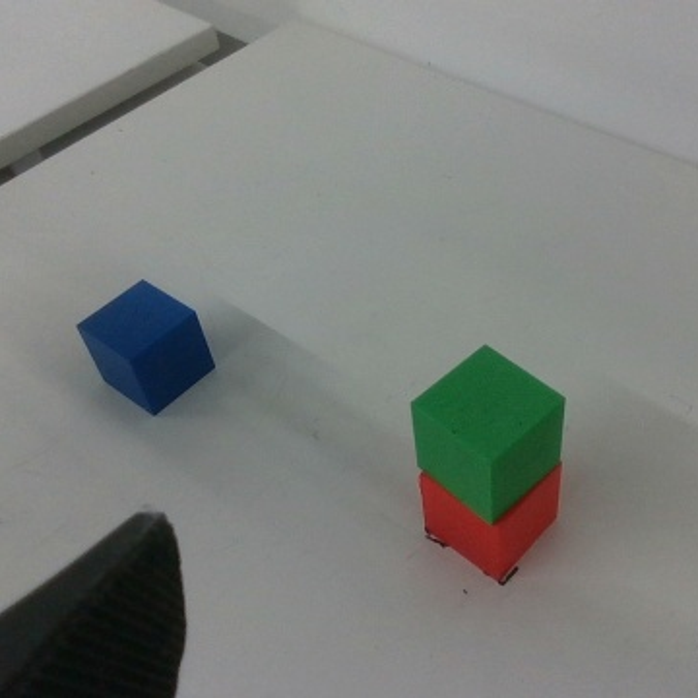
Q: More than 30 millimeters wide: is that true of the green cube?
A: yes
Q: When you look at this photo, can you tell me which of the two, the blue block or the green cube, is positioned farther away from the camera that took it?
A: the blue block
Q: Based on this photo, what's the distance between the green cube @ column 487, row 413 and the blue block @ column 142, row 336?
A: 230 millimeters
